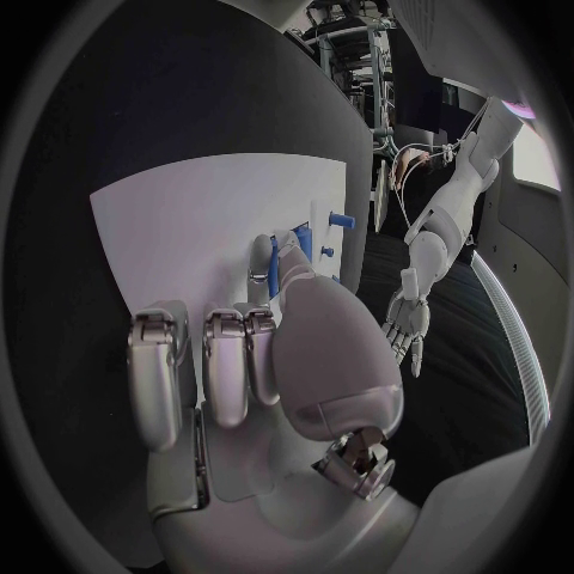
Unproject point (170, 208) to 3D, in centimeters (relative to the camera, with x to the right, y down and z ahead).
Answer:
(-7.4, -4.1, 8.6)

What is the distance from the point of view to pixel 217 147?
0.101 meters

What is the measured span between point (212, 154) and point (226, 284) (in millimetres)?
87

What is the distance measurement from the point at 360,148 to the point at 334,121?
215 mm

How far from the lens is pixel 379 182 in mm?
1289

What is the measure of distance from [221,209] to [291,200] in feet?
0.306

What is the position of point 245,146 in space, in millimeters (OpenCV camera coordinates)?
(-33, -100, 120)

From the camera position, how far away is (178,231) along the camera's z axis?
95mm

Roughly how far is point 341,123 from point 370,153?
344 mm

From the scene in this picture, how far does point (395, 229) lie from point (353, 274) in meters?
2.416

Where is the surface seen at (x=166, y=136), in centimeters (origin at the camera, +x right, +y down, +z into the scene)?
(-7.6, -7.8, 7.1)

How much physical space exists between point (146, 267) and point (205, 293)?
5.0 centimetres

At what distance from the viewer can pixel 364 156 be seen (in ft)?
1.393

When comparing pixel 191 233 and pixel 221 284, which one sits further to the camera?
pixel 221 284

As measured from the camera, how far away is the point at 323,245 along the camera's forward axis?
27.0 centimetres

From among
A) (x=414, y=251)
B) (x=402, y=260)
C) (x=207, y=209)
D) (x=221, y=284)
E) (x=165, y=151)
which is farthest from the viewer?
(x=402, y=260)

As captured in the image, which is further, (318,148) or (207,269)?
(318,148)

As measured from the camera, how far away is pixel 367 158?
46.7cm

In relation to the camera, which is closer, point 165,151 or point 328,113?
point 165,151

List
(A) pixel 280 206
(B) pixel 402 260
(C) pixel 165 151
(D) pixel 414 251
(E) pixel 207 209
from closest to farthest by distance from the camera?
1. (C) pixel 165 151
2. (E) pixel 207 209
3. (A) pixel 280 206
4. (D) pixel 414 251
5. (B) pixel 402 260

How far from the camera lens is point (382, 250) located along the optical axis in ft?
6.292

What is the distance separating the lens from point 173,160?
0.261ft

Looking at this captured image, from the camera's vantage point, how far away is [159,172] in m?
0.074
